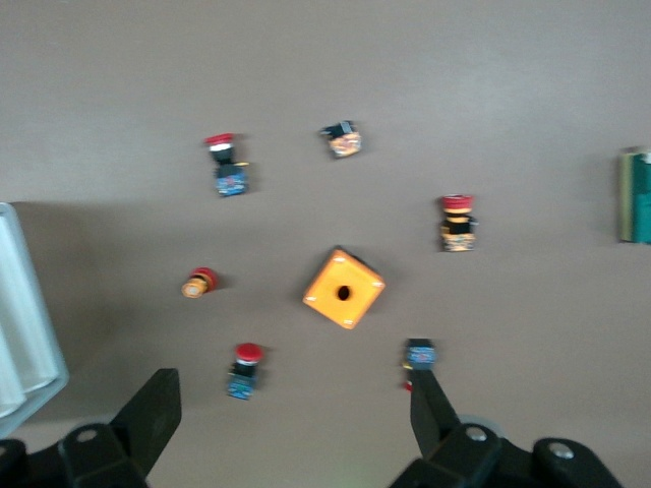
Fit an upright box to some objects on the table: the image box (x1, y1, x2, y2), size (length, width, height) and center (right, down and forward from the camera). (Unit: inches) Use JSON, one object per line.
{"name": "small toy figurine", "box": [205, 133, 248, 196], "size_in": [3.1, 1.5, 1.2], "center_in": [-5.0, -4.1, 20.5]}
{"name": "small toy figurine", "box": [440, 194, 476, 252], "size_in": [3.2, 1.7, 1.1], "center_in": [7.0, -1.1, 21.1]}
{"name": "small toy figurine", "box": [181, 267, 218, 298], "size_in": [1.4, 1.1, 1.9], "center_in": [-6.8, 2.1, 21.6]}
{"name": "small toy figurine", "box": [228, 343, 263, 400], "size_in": [3.1, 1.6, 1.3], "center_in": [-4.7, 7.4, 23.2]}

